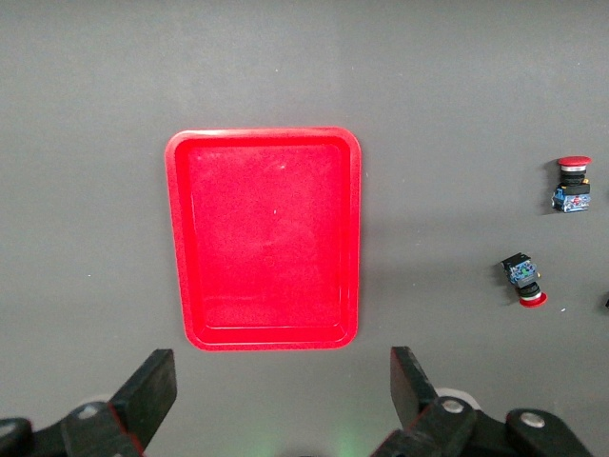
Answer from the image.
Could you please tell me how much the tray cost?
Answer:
Sorry, the photo can't show its price.
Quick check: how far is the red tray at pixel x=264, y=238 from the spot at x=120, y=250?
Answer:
Around 0.221 m, point to point.
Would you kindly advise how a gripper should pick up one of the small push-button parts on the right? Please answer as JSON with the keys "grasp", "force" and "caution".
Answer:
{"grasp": "close the jaws on opposite sides of the body", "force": "gentle", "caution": "avoid pressing the cap or pulling on the terminals"}
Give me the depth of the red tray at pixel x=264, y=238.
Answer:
Depth: 0.556 m.
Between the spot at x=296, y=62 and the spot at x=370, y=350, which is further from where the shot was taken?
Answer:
It would be the spot at x=370, y=350.
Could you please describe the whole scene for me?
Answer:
An empty red tray lies on a plain grey surface, seen from above. To its right are two small push-button parts with red caps, and a bit of something dark shows at the right edge. Two black gripper fingers reach in from the bottom of the view.
